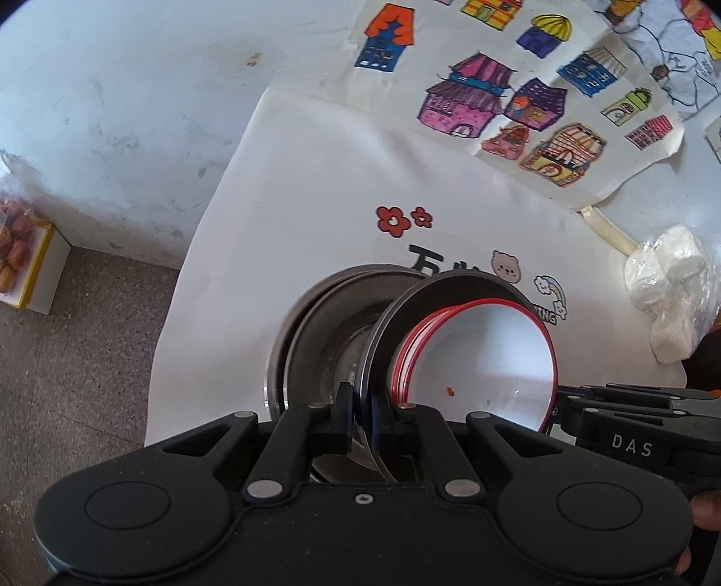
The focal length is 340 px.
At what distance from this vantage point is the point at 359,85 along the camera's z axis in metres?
0.286

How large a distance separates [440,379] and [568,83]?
309 mm

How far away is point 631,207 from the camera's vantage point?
0.359 metres

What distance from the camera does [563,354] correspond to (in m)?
0.312

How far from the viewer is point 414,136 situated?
1.068ft

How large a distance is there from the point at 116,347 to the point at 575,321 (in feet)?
3.181

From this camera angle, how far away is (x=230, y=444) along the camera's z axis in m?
0.074

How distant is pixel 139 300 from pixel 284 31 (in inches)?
30.91

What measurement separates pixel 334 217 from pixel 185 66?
253 mm

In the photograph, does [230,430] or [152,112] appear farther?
[152,112]

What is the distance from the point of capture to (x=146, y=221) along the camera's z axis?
0.579 m

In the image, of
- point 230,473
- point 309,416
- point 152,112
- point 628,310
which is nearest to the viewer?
point 230,473

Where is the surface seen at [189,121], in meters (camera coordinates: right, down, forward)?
(-0.220, -0.240, 0.334)

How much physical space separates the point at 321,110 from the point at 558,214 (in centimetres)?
31.6

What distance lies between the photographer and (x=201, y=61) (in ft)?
0.825

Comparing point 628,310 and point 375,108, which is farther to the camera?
point 628,310

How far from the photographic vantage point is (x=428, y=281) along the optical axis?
0.510 ft

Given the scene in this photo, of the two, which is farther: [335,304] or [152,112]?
[152,112]

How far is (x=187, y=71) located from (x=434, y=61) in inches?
10.28

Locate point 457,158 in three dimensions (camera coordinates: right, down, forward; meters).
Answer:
(0.104, -0.170, 0.338)

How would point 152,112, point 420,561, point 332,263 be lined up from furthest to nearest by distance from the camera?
point 152,112 > point 332,263 > point 420,561

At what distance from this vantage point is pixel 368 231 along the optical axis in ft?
0.901

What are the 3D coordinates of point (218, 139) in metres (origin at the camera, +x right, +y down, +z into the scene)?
(-0.190, -0.224, 0.369)
